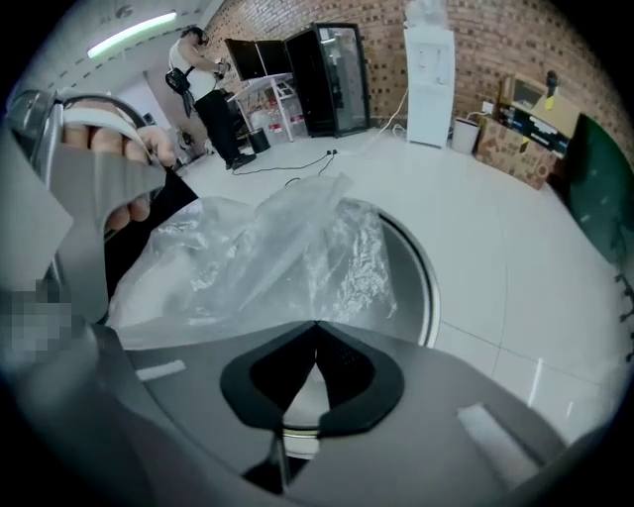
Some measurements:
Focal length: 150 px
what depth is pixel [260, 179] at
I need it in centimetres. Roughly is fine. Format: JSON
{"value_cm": 100}
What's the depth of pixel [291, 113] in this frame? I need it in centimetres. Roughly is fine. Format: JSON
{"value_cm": 136}
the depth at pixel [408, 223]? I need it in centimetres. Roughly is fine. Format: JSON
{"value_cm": 50}
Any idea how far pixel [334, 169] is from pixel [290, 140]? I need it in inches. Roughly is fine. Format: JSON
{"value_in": 42}
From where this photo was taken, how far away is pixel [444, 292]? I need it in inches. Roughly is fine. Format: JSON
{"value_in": 13}
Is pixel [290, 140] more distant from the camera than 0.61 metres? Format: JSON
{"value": true}
